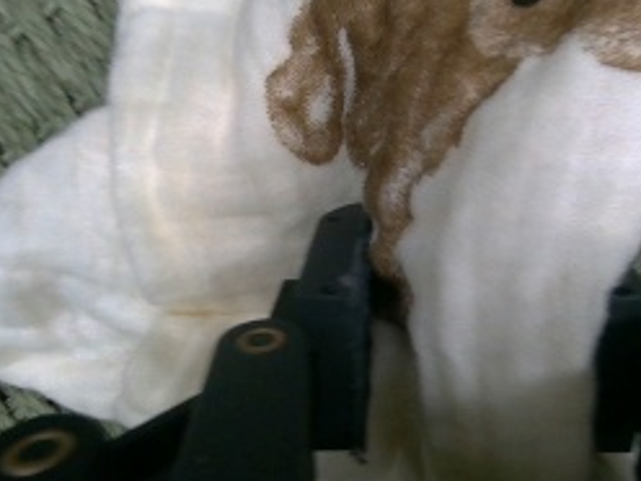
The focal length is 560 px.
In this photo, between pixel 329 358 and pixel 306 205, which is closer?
pixel 329 358

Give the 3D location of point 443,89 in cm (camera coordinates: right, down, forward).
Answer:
(1.7, -2.1, 7.7)

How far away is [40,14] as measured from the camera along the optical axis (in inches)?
5.64

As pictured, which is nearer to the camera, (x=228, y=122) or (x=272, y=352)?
(x=272, y=352)

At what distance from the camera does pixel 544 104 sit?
0.216ft

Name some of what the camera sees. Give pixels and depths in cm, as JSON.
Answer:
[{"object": "white cloth", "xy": [241, 203], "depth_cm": 10.5}]

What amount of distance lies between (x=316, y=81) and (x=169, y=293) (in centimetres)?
4.6

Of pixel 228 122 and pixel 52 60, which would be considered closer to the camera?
pixel 228 122

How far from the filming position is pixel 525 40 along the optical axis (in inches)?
2.76

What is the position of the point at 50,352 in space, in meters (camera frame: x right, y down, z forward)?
(-0.051, 0.021, 0.117)

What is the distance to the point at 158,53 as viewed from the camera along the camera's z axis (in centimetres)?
10.8

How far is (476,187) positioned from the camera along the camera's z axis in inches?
2.81

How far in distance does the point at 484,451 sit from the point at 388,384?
19 millimetres

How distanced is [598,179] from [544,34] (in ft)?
0.068

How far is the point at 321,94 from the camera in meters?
0.095

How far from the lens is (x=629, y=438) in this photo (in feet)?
0.244

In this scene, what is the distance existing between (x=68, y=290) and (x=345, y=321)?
0.059 meters

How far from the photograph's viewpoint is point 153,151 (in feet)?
0.346
